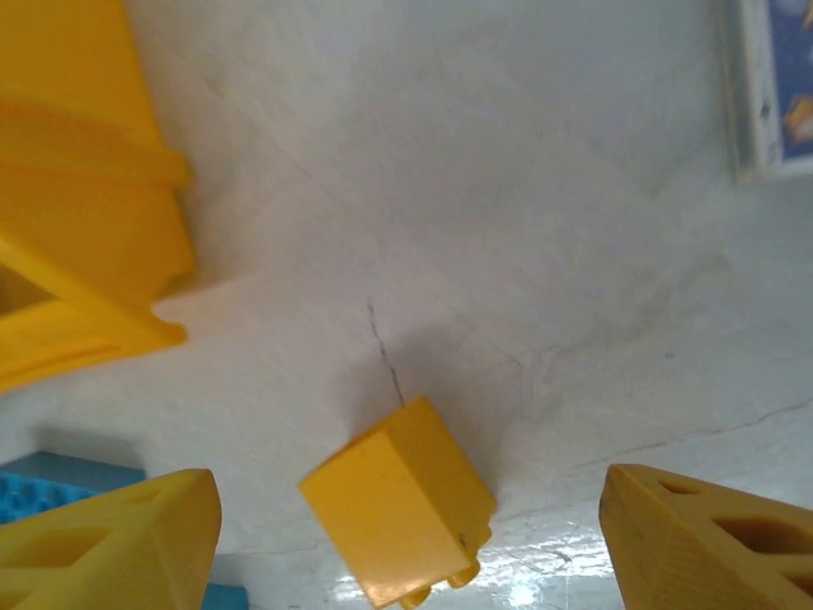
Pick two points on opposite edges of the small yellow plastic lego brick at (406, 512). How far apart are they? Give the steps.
True size ≈ 4.4 cm
Edge pixels: (342, 556), (474, 468)
Apparent size = sqrt((474 - 342)^2 + (556 - 468)^2) = 159 px
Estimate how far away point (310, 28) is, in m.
0.148
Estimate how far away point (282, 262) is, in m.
0.161
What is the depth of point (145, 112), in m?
0.167
